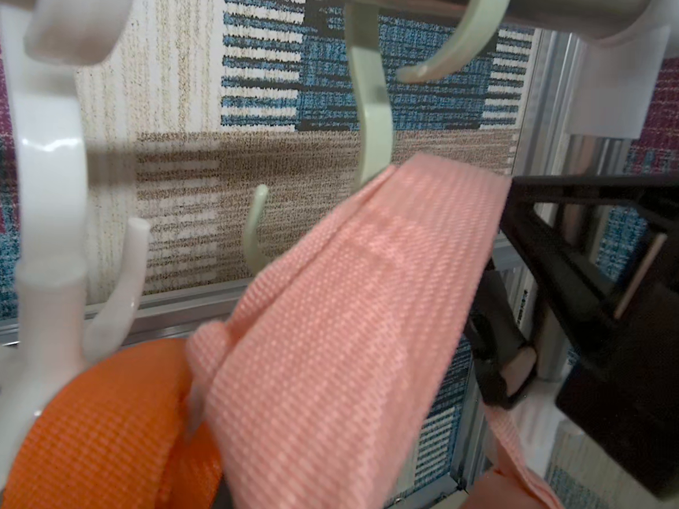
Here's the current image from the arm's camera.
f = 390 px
Question: How much further from the camera does point column 145, row 216 appear to be than point column 553, row 249 in cm? Reply in plain English.
Answer: by 10.0 cm

Question: Need the camera-distance difference: point column 501, row 72 minus point column 658, row 416. (Unit: cm) Reply in plain English.
Answer: The gap is 35.0 cm.

Question: which one closer to camera, point column 182, row 29 or point column 44, row 335? Reply in plain English.
Answer: The closer one is point column 44, row 335.

Question: Please report the distance between the lens and point column 188, row 73. (Unit: cm) Reply in plain English.
Answer: Close to 25.7 cm.

Question: How far would I have to move to get from point column 44, row 335 to point column 553, row 249 in a straight line in cm? Reply in plain English.
Answer: I'd say 17.9 cm.

Question: Tell me how far it is between point column 182, row 29 and point column 188, row 73. (Unit: cm) Reply in plain English.
Answer: approx 2.7 cm

